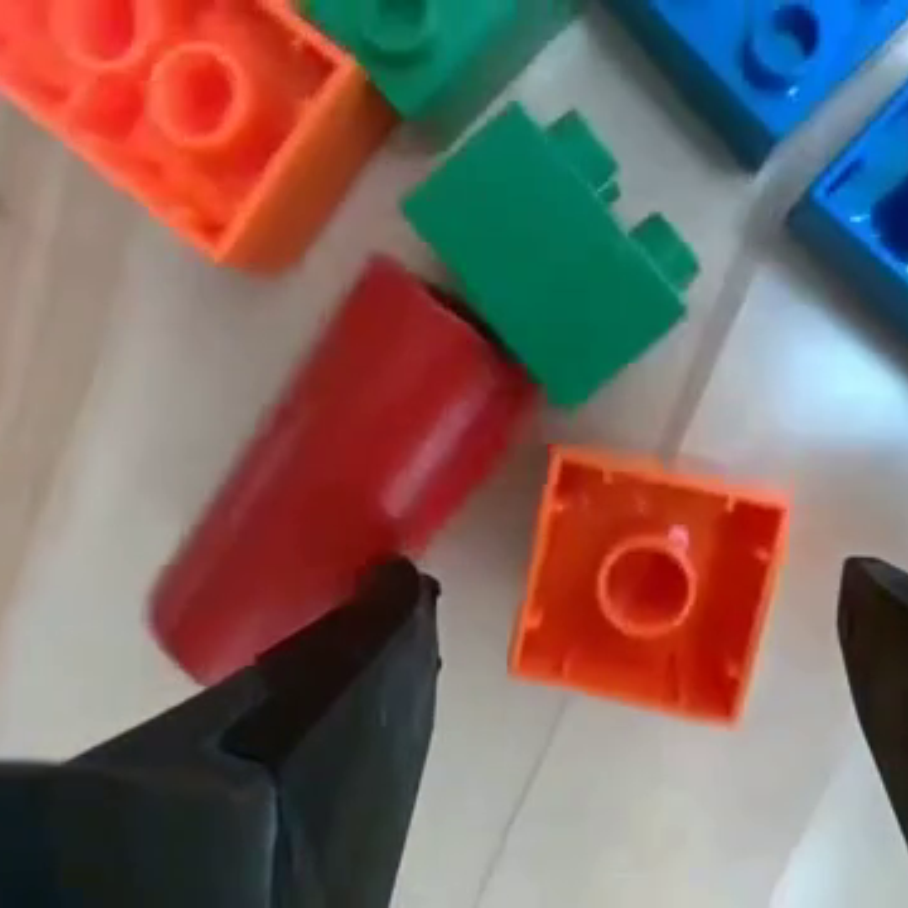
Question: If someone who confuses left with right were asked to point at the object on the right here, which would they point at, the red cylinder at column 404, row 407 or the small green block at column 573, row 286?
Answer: the red cylinder

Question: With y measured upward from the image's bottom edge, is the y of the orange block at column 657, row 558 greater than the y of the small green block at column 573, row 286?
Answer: no

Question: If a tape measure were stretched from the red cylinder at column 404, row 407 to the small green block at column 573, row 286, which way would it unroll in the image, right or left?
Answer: right

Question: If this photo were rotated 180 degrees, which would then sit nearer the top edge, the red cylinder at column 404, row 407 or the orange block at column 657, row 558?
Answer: the orange block

